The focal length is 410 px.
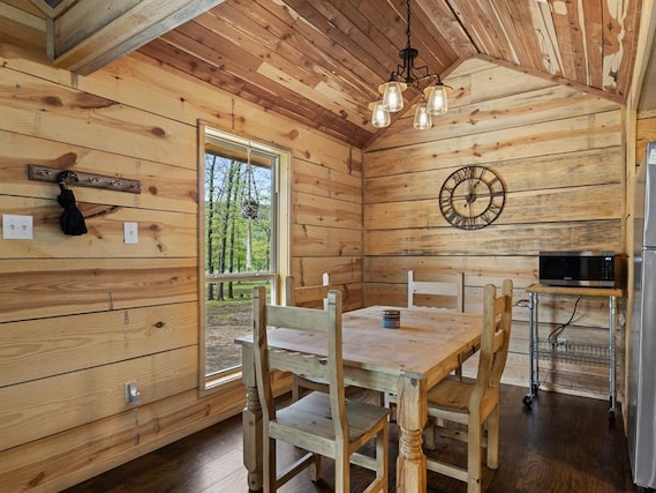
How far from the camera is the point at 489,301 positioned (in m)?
1.75

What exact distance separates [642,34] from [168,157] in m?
2.61

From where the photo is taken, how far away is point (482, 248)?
12.1 feet

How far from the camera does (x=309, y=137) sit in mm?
3669

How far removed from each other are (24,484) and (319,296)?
1717 millimetres

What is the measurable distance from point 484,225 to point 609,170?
101cm

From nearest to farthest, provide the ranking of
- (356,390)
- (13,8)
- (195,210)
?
(13,8) < (195,210) < (356,390)

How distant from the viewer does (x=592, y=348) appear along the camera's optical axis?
127 inches

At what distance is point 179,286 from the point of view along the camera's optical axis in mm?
2562

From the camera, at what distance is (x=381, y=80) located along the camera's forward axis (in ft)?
11.5

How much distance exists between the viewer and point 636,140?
2553 mm

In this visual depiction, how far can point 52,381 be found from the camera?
6.49ft

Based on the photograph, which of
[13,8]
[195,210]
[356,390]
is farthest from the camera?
[356,390]

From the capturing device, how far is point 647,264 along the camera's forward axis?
73.2 inches

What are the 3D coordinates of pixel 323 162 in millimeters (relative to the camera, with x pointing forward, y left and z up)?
(3832, 44, 793)

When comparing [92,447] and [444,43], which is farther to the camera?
[444,43]

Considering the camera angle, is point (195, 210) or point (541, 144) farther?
point (541, 144)

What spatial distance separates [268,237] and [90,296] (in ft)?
4.87

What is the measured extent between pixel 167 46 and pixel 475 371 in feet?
11.6

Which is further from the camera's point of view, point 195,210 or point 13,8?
point 195,210

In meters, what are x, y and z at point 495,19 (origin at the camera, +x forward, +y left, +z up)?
(2.80, -1.15, 1.56)

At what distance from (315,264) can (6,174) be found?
2.34 m

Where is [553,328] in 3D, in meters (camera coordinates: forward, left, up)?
(3.37, -1.87, -0.68)
